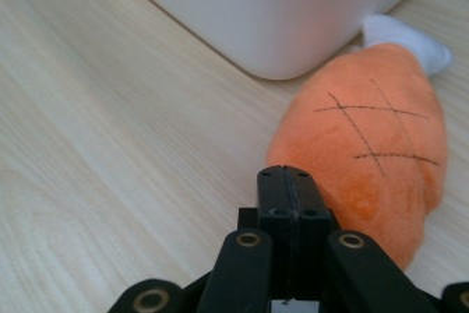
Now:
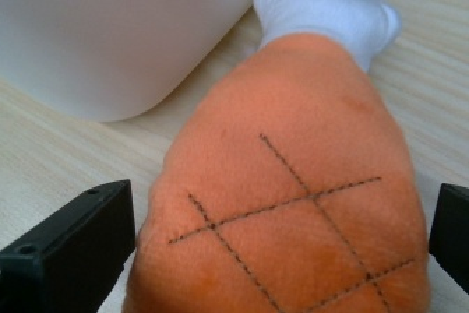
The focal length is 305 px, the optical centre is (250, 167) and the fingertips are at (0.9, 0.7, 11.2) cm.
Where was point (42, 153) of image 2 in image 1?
[219, 95]
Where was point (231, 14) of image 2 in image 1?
[349, 32]
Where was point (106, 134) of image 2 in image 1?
[260, 90]
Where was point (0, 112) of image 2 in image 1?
[192, 69]
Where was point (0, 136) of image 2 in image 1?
[192, 82]
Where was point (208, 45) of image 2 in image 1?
[335, 47]
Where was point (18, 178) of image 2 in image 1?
[203, 107]
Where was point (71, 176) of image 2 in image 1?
[237, 111]
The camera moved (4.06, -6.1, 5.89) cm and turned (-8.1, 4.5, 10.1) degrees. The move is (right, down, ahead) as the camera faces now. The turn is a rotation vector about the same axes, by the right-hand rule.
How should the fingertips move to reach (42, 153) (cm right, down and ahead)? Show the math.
In image 1: (219, 95)
Lens distortion: small
With the camera's turn undone = (219, 95) rotated by (8.1, -4.5, -10.1) degrees = (176, 56)
Parallax in x = 176 − 42 = 134 px
Pixels from centre = 176 − 250 = -74 px
Depth = (focal length × move right − pixels from centre × move ahead) ÷ parallax = (305 × 4.06 − (-74) × 5.89) ÷ 134 = (1238.3 − (-435.86)) ÷ 134 = 1674.16 ÷ 134 = 12.5 cm
Right of the camera = (x − centre x) × depth ÷ focal length = (42 − 250) × 12.5 ÷ 305 = -8.5 cm
Down from the camera = (y − centre y) × depth ÷ focal length = (153 − 167) × 12.5 ÷ 305 = -0.6 cm
From the fingertips = (right, down, depth) − fingertips = (-8.5, -0.6, 12.5) − (0.9, 0.7, 11.2) = (-9.4, -1.3, 1.3) cm
Between the fingers? no
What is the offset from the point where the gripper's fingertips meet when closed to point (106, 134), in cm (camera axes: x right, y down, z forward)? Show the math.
In image 1: (260, 90)
Lens distortion: small
With the camera's turn undone = (260, 90) rotated by (8.1, -4.5, -10.1) degrees = (218, 44)
Parallax in x = 218 − 106 = 112 px
Pixels from centre = 218 − 250 = -32 px
Depth = (focal length × move right − pixels from centre × move ahead) ÷ parallax = (305 × 4.06 − (-32) × 5.89) ÷ 112 = (1238.3 − (-188.48)) ÷ 112 = 1426.78 ÷ 112 = 12.7 cm
Right of the camera = (x − centre x) × depth ÷ focal length = (106 − 250) × 12.7 ÷ 305 = -6.0 cm
Down from the camera = (y − centre y) × depth ÷ focal length = (134 − 167) × 12.7 ÷ 305 = -1.4 cm
From the fingertips = (right, down, depth) − fingertips = (-6.0, -1.4, 12.7) − (0.9, 0.7, 11.2) = (-6.9, -2.1, 1.5) cm
Between the fingers? no
